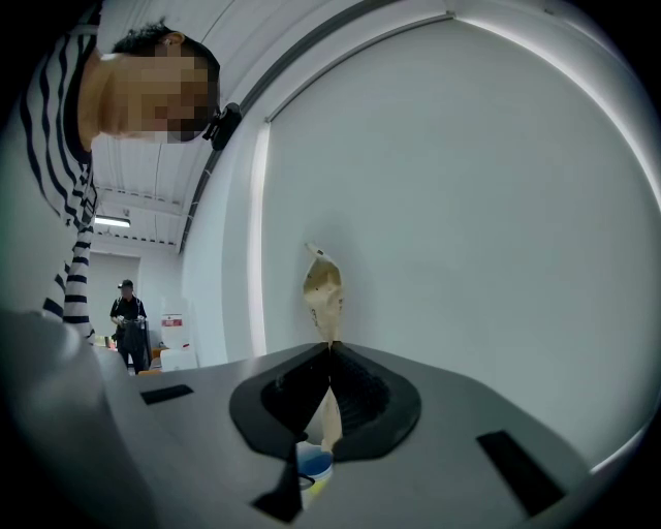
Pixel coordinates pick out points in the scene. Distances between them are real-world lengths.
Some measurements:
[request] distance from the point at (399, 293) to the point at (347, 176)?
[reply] 0.351 metres.
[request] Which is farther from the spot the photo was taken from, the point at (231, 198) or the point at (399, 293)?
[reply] The point at (231, 198).
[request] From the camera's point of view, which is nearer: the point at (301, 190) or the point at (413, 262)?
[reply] The point at (413, 262).
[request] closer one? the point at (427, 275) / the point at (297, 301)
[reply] The point at (427, 275).
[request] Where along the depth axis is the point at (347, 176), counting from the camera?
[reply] 0.420 metres.
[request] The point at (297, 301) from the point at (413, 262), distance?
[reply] 0.347 metres.
